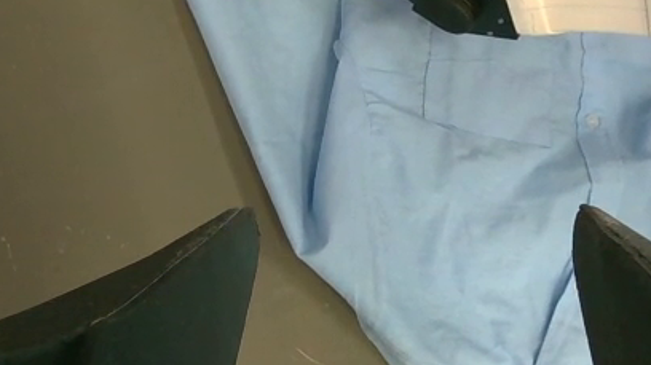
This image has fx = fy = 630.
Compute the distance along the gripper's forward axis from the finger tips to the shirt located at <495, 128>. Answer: 229 mm
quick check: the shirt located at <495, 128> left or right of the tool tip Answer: right
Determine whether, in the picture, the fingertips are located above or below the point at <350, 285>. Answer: above
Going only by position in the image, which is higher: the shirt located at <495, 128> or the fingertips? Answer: the shirt located at <495, 128>
